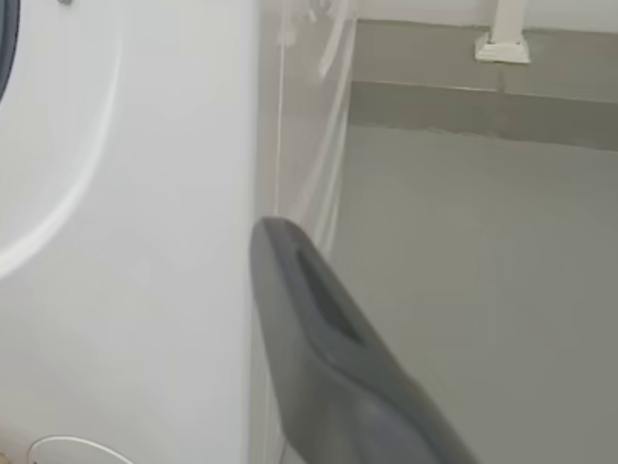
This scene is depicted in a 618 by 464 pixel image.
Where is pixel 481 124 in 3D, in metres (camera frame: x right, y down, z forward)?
(0.233, -0.155, 1.175)

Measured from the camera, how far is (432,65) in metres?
1.22

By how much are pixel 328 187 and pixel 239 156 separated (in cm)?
37.9

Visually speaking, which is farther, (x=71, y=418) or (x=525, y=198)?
(x=525, y=198)

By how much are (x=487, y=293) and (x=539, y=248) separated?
111 mm

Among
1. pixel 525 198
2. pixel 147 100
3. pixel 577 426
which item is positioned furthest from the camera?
pixel 525 198

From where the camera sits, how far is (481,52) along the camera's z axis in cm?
123.5

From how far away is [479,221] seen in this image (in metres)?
1.00

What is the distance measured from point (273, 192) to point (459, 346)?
17.84 inches

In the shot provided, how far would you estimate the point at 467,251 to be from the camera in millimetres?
950

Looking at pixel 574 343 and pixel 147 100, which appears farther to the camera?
pixel 574 343

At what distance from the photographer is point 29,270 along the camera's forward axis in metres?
0.43

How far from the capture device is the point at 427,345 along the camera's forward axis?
818 mm

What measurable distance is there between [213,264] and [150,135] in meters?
0.08

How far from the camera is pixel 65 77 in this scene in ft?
1.22

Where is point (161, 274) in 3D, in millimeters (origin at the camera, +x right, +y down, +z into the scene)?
(-79, 24, 411)

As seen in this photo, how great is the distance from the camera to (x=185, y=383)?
45.5 cm

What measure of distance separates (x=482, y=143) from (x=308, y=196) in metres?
0.64

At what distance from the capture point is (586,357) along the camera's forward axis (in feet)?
2.70

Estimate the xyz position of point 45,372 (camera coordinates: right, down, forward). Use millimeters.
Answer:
(-169, 94, 476)

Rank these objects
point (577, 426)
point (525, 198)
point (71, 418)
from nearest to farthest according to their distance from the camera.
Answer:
point (71, 418), point (577, 426), point (525, 198)

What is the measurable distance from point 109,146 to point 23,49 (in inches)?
2.78
